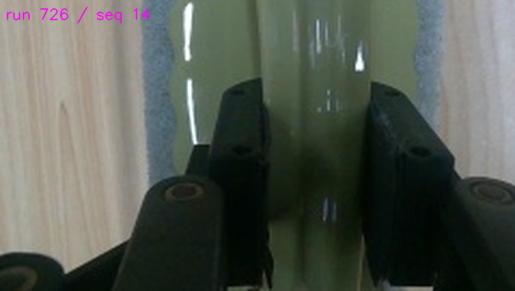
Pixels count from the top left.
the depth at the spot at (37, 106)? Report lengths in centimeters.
23.2
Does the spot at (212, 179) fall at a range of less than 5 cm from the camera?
no
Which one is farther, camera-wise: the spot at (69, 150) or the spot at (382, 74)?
spot at (69, 150)
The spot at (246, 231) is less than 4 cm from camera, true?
no
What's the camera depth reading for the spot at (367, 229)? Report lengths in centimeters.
9.5
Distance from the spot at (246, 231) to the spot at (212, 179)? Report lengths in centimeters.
1.1
